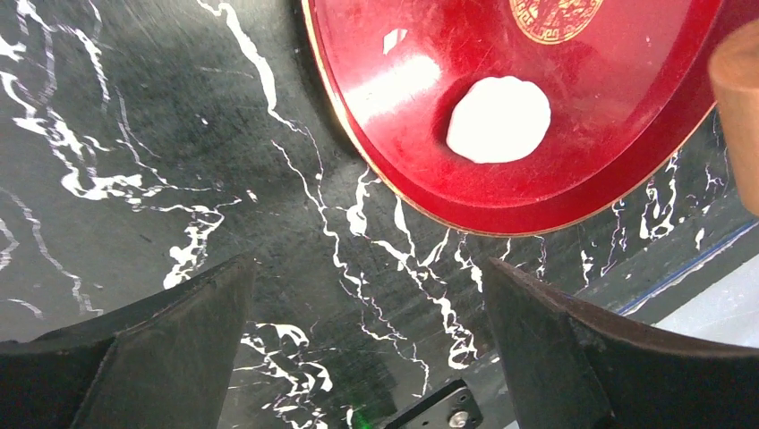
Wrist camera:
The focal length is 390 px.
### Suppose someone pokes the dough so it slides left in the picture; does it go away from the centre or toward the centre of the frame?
Toward the centre.

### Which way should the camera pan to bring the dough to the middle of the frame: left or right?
Right.

